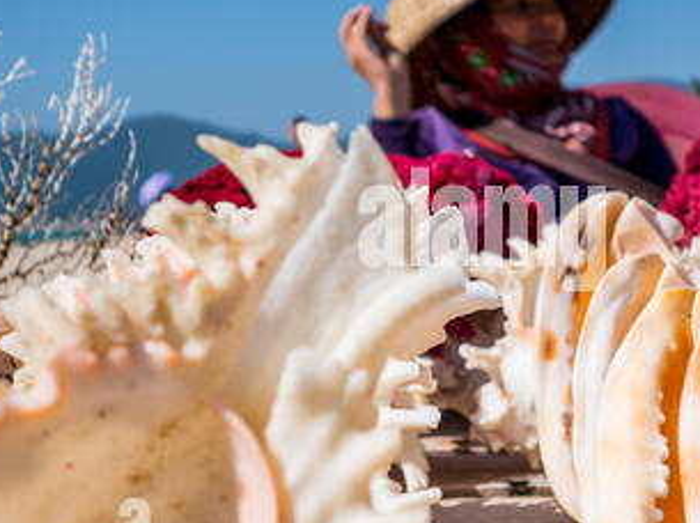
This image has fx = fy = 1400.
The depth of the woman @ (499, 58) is 2.20 metres.
